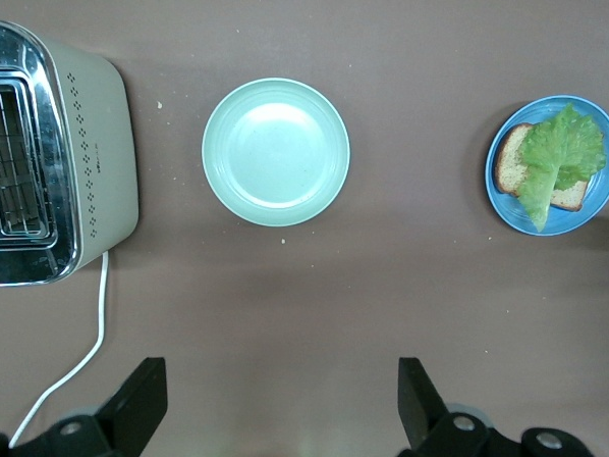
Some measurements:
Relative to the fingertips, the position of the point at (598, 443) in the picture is lower.
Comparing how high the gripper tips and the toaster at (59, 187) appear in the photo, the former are lower.
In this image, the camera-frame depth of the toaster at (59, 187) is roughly 372 millimeters.
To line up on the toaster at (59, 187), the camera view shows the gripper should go up.
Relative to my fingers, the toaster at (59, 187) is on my left.
